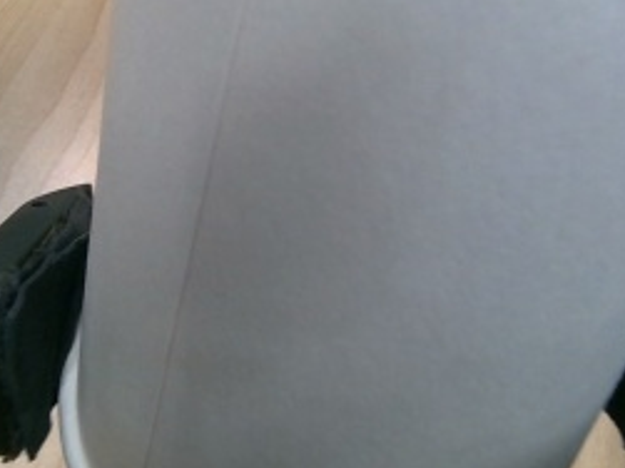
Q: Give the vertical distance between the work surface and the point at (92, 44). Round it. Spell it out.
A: Zero centimetres.
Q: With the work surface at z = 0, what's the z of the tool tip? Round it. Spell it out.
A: Eight centimetres.
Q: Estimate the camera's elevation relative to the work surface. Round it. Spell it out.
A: Seventeen centimetres.
